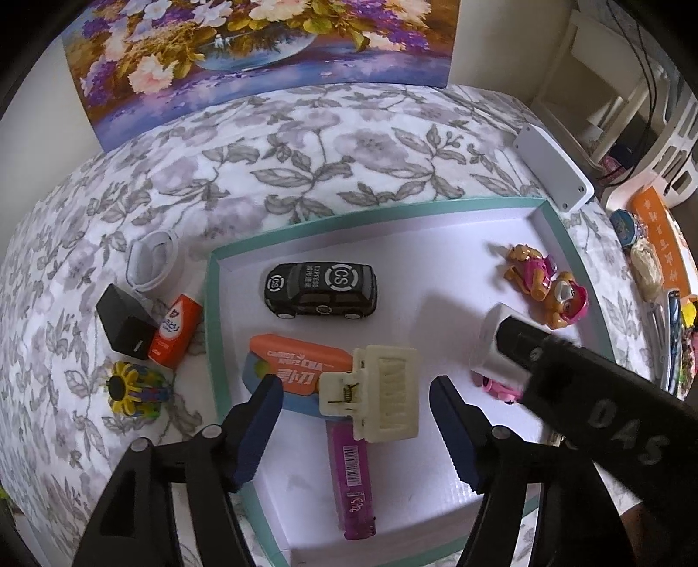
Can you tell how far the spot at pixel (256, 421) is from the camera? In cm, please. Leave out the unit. 8.1
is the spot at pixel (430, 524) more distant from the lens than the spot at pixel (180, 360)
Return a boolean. false
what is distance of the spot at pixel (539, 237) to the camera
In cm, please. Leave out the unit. 20.8
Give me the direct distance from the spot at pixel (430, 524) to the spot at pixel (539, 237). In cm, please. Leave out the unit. 26.2
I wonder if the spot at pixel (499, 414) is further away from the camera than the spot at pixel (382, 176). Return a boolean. false
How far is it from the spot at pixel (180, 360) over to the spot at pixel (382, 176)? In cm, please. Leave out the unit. 22.6
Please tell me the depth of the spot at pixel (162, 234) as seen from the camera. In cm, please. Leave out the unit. 18.1
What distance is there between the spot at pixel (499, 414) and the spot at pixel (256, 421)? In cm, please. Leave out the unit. 16.0
